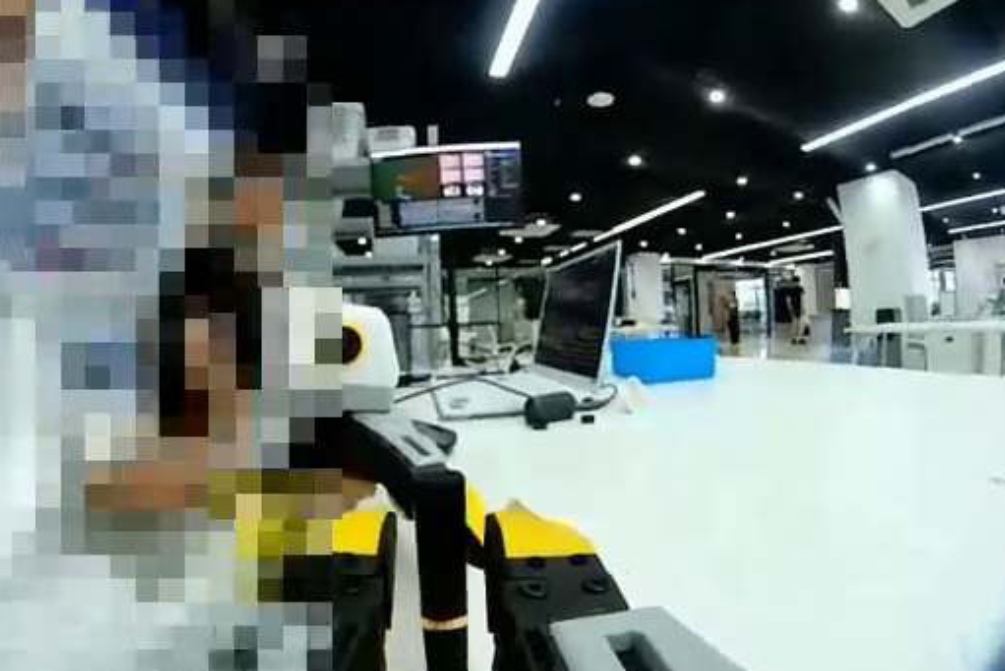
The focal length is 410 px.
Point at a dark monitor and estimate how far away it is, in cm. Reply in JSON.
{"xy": [465, 183], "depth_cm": 157.2}
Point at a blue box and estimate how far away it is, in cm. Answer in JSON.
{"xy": [650, 359], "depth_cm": 83.8}
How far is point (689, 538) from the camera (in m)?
0.216
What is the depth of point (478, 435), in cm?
52.3
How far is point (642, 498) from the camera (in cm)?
29.4
